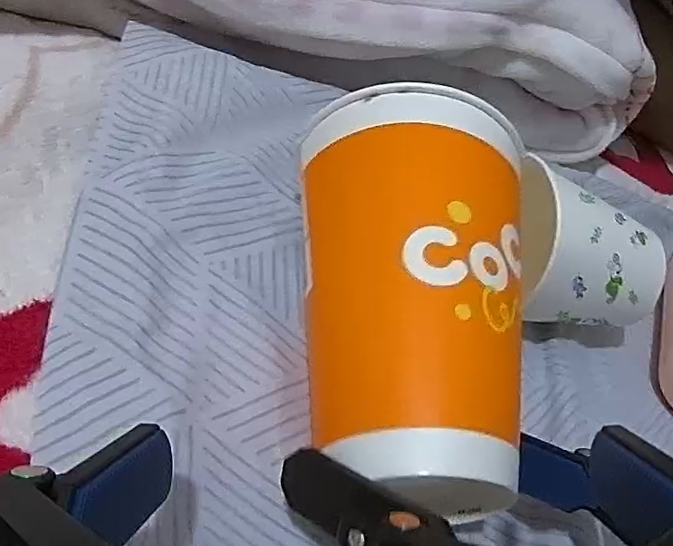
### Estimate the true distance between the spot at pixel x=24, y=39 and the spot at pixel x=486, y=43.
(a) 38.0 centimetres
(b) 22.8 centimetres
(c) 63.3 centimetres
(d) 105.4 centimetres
b

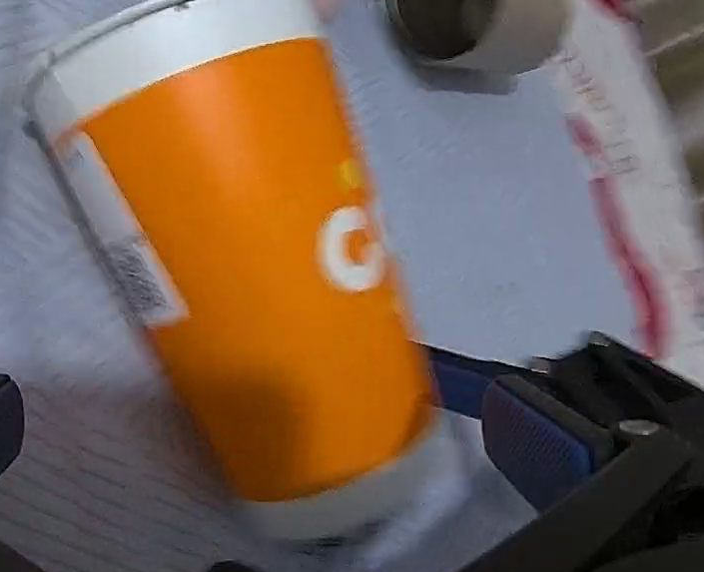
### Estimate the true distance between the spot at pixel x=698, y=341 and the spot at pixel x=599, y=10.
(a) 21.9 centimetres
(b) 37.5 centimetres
b

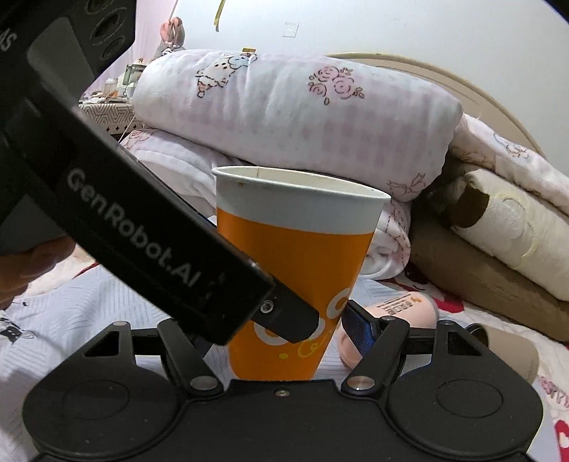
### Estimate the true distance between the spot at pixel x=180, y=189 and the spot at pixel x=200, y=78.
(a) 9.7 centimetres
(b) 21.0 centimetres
b

